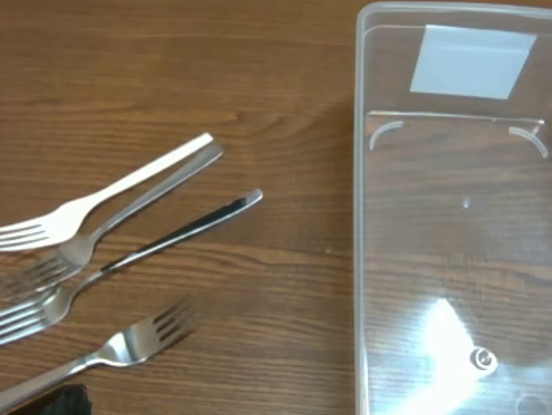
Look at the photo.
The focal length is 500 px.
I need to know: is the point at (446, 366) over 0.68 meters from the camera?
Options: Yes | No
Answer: No
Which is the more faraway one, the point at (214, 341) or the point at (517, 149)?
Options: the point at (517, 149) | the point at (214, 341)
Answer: the point at (517, 149)
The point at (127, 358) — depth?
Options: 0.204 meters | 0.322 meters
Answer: 0.322 meters
